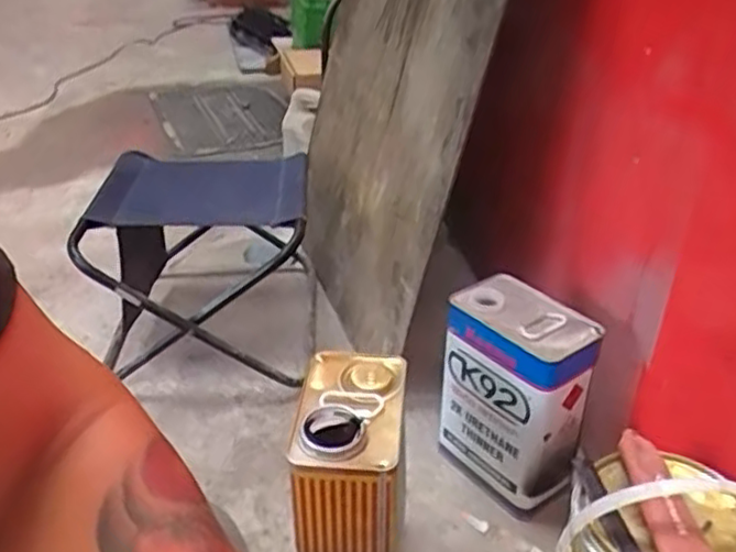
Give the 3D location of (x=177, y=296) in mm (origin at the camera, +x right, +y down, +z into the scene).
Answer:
(-335, 36, 1304)

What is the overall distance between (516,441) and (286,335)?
0.45m

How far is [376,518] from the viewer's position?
27.27 inches

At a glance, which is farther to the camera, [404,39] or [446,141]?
[404,39]

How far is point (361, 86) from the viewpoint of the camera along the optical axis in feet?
3.73

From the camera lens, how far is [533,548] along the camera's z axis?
878 millimetres

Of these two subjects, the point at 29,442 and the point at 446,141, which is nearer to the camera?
the point at 29,442

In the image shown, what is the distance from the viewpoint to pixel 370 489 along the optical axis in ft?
2.19

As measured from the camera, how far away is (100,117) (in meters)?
1.94

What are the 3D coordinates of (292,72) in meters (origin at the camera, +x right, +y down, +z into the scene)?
(-0.155, -0.418, 1.519)

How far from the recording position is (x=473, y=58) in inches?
32.31

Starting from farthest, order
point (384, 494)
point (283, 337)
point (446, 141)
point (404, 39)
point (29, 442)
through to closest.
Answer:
point (283, 337) → point (404, 39) → point (446, 141) → point (384, 494) → point (29, 442)

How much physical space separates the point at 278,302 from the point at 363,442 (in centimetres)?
60.3

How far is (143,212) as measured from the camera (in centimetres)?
108.6

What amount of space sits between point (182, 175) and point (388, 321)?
410mm

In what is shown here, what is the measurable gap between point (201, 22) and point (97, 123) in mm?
807

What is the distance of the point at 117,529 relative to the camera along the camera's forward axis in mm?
277

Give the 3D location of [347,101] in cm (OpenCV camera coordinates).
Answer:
(-3.4, -28.2, 119.8)

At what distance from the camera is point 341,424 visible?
699mm

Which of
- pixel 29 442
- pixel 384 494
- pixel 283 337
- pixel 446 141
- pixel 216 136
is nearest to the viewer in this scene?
pixel 29 442

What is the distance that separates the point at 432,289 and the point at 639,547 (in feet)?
2.90

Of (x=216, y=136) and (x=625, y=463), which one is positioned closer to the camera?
(x=625, y=463)

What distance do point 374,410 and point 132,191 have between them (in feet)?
1.96
